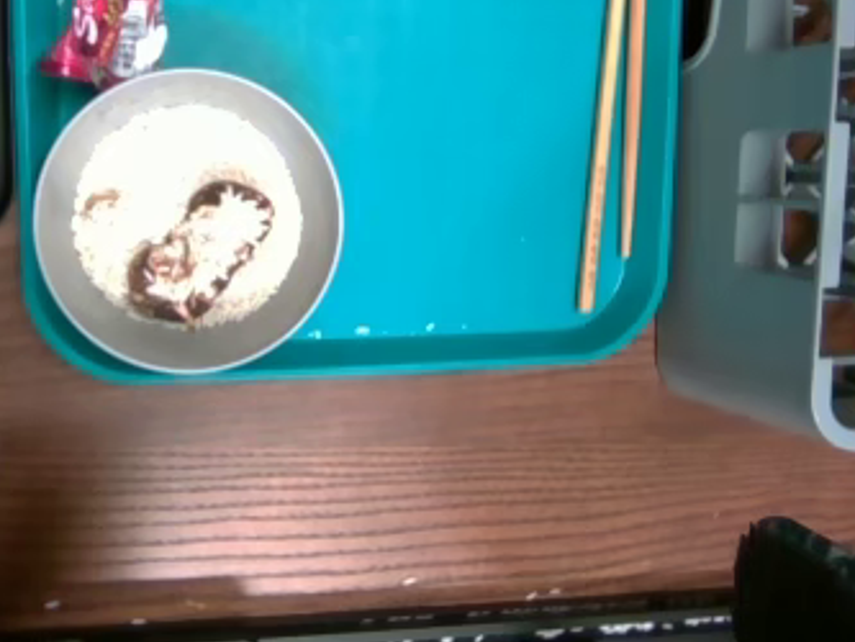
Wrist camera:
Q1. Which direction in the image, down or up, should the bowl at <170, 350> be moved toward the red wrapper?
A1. up

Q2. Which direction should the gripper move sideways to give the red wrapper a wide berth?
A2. right

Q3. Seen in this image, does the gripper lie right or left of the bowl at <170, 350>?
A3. right

